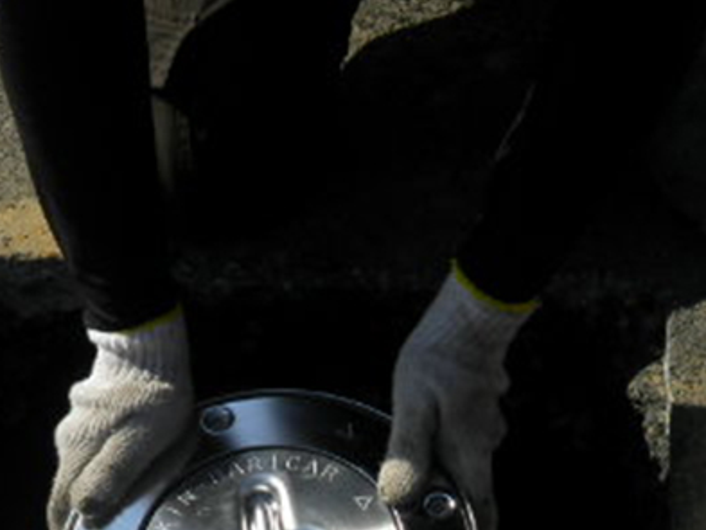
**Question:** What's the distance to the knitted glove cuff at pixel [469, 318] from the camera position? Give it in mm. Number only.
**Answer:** 1222

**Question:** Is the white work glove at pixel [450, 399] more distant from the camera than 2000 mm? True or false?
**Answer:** false

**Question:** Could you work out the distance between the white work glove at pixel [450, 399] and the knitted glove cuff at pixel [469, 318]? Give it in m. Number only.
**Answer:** 0.041

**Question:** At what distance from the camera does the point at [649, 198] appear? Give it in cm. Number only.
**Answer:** 138.6

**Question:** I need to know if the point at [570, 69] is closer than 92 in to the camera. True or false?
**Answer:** true

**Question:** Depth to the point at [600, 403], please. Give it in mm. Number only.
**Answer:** 1362

